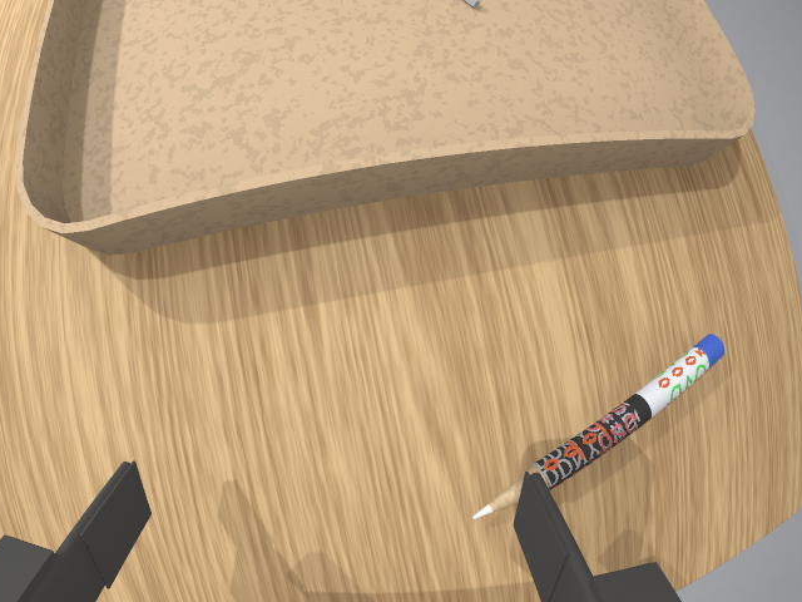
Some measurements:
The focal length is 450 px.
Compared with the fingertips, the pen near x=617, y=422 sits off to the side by 8.6 cm right.
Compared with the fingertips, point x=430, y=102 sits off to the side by 3.1 cm right.
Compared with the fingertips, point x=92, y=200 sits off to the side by 8.5 cm left.
